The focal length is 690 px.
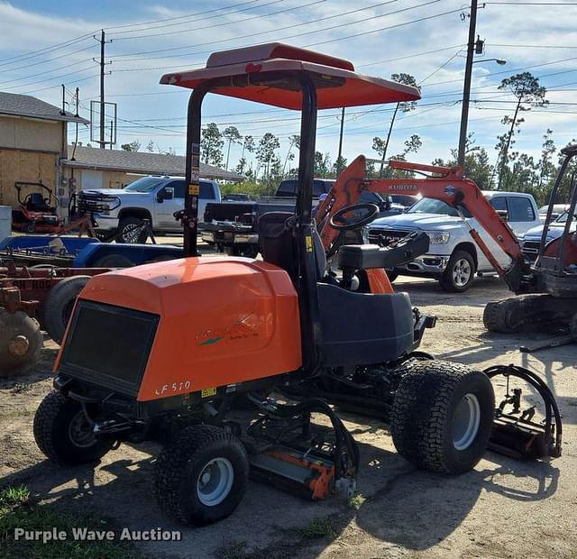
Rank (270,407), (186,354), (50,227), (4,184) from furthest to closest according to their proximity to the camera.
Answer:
(4,184) → (50,227) → (270,407) → (186,354)

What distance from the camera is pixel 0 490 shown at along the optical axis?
4148 mm

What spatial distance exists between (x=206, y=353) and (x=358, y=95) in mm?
2274

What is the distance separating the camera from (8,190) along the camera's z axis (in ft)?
90.8

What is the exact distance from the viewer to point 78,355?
13.2 feet

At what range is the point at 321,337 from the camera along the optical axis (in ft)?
14.1

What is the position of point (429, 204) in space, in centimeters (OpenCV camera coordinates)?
(295, -157, 1449)

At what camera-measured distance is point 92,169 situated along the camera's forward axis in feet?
138

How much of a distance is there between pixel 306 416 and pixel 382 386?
75 centimetres

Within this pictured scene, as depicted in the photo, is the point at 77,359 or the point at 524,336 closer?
the point at 77,359

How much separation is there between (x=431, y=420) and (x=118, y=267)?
6.01 m

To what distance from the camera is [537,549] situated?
12.2ft

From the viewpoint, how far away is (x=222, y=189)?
180 ft

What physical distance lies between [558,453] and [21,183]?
20059 mm

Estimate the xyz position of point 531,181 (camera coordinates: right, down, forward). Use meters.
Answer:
(27.47, -11.06, 78.44)

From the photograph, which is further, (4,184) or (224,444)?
(4,184)

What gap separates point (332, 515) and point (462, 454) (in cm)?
110

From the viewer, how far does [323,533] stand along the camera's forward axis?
3760 millimetres

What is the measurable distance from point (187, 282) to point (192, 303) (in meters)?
0.13

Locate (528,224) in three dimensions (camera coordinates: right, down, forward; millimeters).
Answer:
(5317, -1207, 15352)

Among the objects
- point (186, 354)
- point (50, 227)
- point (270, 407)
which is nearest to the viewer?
point (186, 354)

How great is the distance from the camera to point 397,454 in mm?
4973
